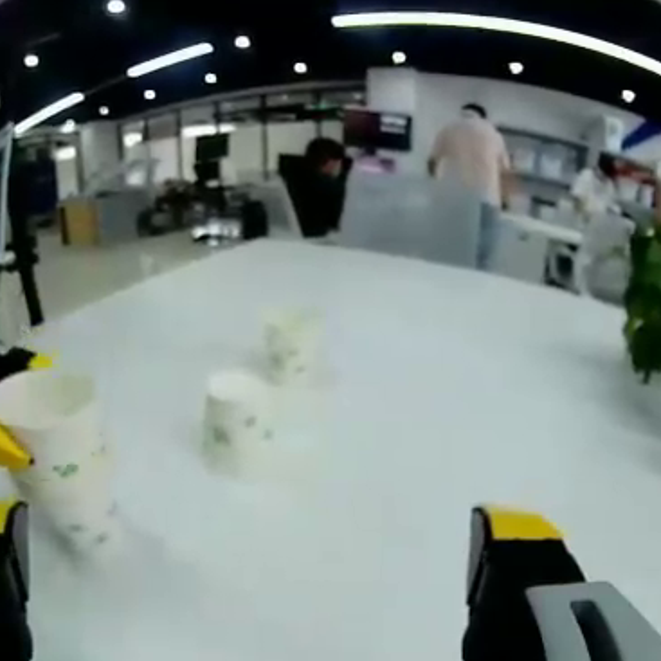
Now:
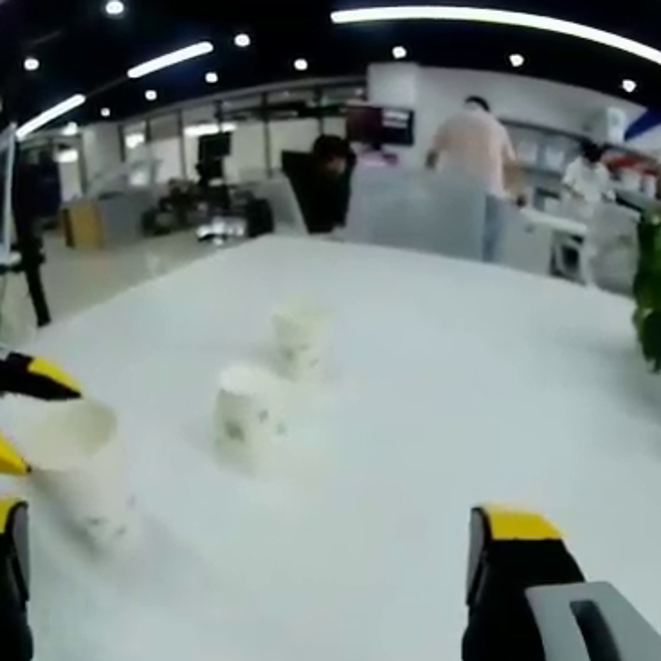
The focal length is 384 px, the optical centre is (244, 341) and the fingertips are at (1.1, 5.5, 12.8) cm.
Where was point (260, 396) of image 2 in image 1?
[247, 402]
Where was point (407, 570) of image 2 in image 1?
[395, 574]
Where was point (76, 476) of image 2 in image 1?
[59, 482]
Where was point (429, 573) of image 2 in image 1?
[416, 578]
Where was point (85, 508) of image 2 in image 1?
[66, 515]
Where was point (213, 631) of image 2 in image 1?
[196, 634]
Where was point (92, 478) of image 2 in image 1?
[75, 484]
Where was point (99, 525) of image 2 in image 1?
[80, 531]
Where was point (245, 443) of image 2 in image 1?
[232, 448]
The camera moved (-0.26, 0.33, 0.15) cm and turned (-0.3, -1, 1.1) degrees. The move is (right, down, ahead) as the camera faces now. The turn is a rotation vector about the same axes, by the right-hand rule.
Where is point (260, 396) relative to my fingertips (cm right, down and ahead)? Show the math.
Same point in image 1: (247, 402)
Lens distortion: small
Without the rotation = (247, 402) rotated by (0.3, 1, -1.1) degrees = (255, 400)
Parallax in x = 255 - 260 = -5 px, too small to triangulate
Estimated depth ~ 30.3 cm
Right of the camera = (x - centre x) * depth / focal length = (260 - 244) * 30.3 / 384 = 1.3 cm
Down from the camera = (y - centre y) * depth / focal length = (396 - 341) * 30.3 / 384 = 4.3 cm
Offset = (right, down, depth) - fingertips = (1.3, 4.3, 30.3) - (1.1, 5.5, 12.8) = (0.2, -1.2, 17.5) cm
If I closed now, would that point be between the fingertips? no
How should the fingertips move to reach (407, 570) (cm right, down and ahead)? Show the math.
Same point in image 1: (395, 574)
Lens distortion: too large to triangulate
Estimated depth ~ 22.1 cm
Right of the camera ~ 11.7 cm
Down from the camera ~ 16.4 cm
Offset = (right, down, depth) - fingertips = (11.7, 16.4, 22.1) - (1.1, 5.5, 12.8) = (10.6, 10.9, 9.3) cm
If I closed now, would that point be between the fingertips? no
